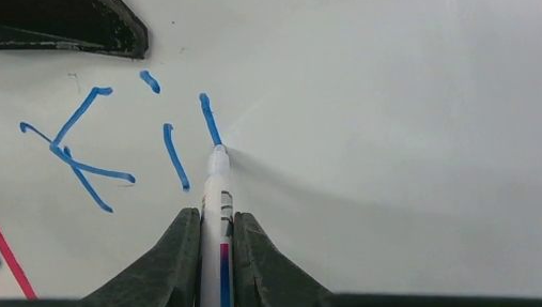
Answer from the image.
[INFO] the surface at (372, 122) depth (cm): 17.2
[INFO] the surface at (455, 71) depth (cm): 16.1
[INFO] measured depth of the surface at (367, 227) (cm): 18.9
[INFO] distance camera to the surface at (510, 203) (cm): 17.9
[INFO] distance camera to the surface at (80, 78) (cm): 17.8
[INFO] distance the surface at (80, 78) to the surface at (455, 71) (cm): 13.7
